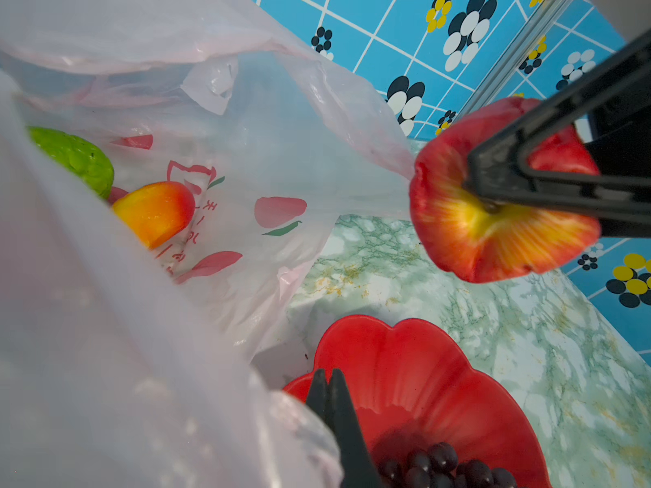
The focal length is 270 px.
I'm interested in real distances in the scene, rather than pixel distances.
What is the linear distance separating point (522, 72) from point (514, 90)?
39 millimetres

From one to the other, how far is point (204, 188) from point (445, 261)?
28.9 cm

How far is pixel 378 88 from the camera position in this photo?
1.815 feet

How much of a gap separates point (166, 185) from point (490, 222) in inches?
10.42

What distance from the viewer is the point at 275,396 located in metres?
0.058

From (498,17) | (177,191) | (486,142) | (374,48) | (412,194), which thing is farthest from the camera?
(498,17)

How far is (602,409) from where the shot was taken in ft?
1.251

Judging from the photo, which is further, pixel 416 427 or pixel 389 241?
pixel 389 241

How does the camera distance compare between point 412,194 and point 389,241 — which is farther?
point 389,241

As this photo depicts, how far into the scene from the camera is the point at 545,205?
0.082 metres

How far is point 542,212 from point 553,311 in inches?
20.26

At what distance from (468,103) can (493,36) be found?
0.512 ft

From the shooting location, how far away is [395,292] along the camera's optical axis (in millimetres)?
350

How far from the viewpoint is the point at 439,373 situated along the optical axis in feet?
0.886

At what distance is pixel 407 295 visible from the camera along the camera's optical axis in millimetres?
355

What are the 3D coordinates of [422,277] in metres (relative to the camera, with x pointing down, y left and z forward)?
(0.042, -0.137, 0.387)

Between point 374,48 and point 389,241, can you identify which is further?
point 374,48

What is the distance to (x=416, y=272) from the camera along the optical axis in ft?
1.269

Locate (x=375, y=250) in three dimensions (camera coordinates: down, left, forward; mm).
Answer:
(7, -70, 379)

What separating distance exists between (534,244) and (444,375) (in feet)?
0.719

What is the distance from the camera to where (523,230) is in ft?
0.295

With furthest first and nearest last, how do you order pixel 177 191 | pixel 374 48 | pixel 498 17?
pixel 498 17
pixel 374 48
pixel 177 191

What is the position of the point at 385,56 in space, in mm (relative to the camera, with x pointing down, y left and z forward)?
(-337, -115, 506)
